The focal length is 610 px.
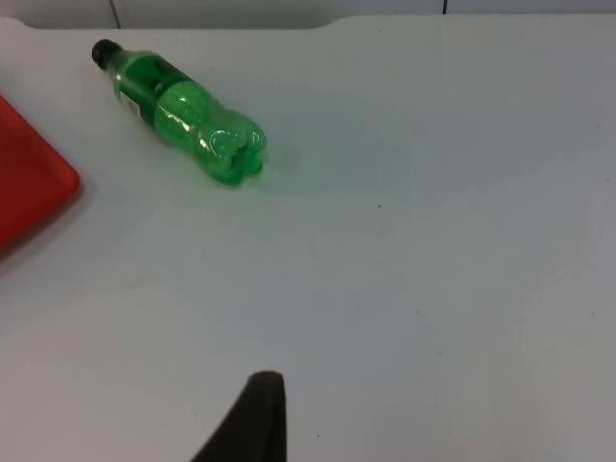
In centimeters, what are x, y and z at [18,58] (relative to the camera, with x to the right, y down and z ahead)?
(-32.8, -19.6, 71.3)

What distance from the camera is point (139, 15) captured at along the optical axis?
765mm

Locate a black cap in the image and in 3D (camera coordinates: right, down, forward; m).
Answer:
(103, 52), at (-0.208, -0.183, 0.641)

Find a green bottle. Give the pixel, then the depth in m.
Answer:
[181,112], 0.548 m

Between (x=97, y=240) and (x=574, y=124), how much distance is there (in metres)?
0.447

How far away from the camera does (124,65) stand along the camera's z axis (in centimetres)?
59.3

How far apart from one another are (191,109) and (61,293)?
19.0 cm

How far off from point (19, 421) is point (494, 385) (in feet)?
1.056

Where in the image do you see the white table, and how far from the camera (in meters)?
(445, 236), 0.507 meters

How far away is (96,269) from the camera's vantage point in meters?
0.504

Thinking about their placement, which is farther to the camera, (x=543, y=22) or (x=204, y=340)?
(x=543, y=22)

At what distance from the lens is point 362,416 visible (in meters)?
0.408

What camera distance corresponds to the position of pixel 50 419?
16.51 inches

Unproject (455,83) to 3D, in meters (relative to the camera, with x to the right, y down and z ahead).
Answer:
(0.152, -0.152, 0.640)

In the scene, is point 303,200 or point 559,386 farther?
point 303,200

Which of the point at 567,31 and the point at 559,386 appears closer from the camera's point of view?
the point at 559,386

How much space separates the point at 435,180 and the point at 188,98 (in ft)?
0.757

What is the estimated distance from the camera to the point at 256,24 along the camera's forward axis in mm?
764

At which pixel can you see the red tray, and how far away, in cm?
(21, 182), 57.1 cm

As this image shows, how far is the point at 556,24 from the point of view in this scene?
0.700m

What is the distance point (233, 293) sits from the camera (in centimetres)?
47.9
